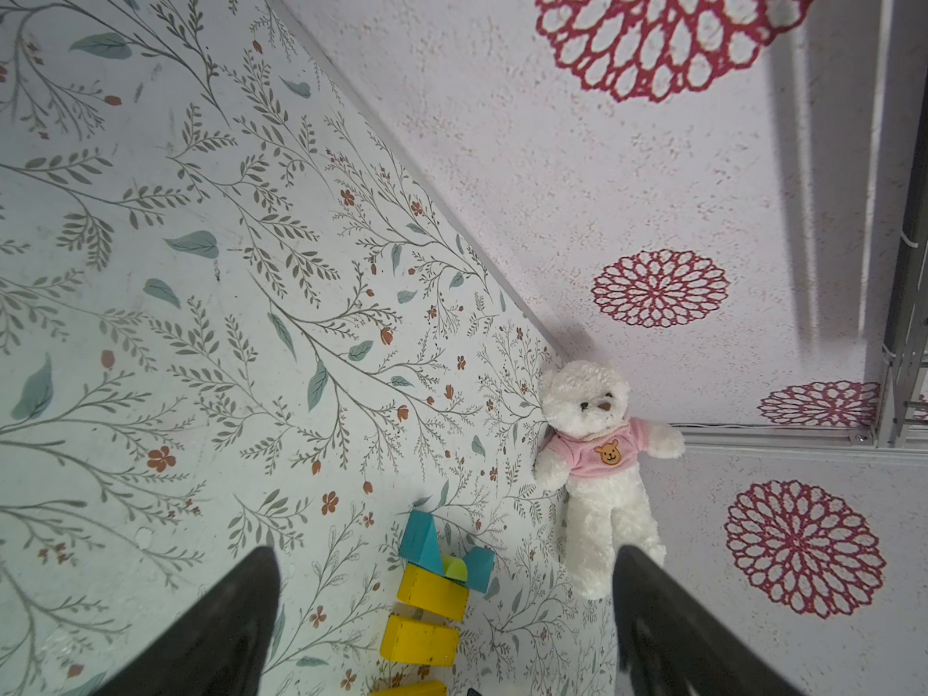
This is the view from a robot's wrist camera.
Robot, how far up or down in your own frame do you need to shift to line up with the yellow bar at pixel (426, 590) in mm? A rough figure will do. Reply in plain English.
Should be 274 millimetres down.
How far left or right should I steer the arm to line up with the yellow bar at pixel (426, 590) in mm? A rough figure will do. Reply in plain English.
About 26 millimetres left.
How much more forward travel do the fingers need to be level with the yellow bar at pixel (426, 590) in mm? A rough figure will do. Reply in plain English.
169 millimetres more.
